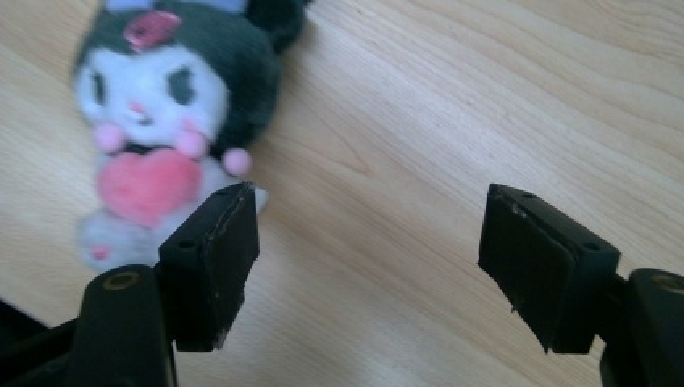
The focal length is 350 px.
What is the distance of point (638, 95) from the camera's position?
0.583 ft

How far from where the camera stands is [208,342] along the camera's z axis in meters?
0.072

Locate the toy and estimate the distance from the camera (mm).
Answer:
(160,120), 113 mm

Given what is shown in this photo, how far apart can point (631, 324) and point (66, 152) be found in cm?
19.9

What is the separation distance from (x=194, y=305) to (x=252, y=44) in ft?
0.293

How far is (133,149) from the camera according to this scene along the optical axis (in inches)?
4.56

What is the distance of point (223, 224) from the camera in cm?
7.9

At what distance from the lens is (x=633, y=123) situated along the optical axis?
17.7 cm

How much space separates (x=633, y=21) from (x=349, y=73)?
0.149 m

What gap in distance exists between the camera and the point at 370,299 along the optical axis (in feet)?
0.538

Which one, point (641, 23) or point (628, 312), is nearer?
point (628, 312)

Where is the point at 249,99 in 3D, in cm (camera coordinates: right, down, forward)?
(-3.2, -3.2, 12.0)

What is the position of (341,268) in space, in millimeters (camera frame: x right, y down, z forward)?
(0, 35, 163)

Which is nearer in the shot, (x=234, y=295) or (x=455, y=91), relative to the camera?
(x=234, y=295)

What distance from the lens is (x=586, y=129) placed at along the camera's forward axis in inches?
6.89

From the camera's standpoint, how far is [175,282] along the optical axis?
0.068 meters

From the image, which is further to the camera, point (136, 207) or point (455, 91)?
point (455, 91)

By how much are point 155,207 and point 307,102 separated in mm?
83
